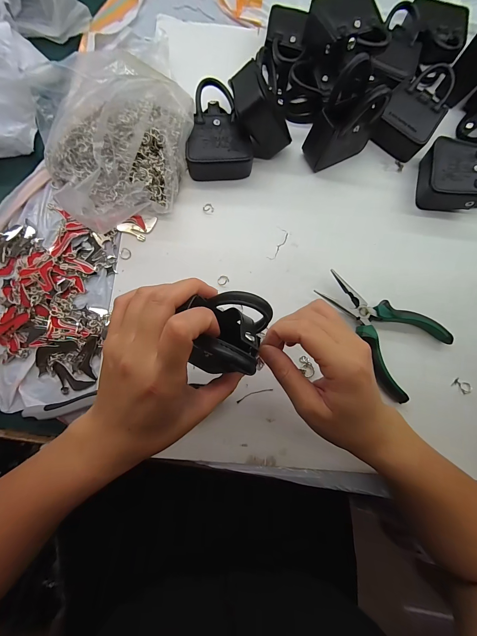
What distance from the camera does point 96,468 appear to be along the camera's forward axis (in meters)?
0.19

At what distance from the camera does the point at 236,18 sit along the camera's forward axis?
37.8 cm

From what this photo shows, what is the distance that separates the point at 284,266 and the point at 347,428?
19.2 centimetres

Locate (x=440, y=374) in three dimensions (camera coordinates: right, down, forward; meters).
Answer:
(0.234, 0.066, 0.316)

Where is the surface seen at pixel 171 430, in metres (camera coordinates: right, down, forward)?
(-0.047, 0.080, 0.193)

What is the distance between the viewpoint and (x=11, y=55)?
305 mm

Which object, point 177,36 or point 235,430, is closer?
point 235,430

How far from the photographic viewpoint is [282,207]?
13.33 inches

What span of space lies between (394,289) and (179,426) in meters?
0.29

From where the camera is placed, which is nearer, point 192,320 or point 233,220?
point 192,320

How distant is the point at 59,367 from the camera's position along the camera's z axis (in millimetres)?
290

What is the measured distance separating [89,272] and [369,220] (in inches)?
13.61

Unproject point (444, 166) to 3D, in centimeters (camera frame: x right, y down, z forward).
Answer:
(23.8, -17.5, 31.4)

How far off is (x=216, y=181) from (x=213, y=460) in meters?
0.32

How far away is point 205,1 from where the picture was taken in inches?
15.18

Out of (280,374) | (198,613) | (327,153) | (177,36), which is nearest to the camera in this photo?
(280,374)

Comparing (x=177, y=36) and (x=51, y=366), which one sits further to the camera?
(x=177, y=36)

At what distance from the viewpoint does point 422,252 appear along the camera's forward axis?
35.0 cm

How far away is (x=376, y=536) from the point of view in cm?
52.7

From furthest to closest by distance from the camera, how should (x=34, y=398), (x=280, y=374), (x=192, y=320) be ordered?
(x=34, y=398)
(x=280, y=374)
(x=192, y=320)

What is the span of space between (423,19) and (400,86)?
0.11 metres

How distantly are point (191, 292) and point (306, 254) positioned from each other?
0.631 feet

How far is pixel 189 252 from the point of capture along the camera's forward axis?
32.4cm
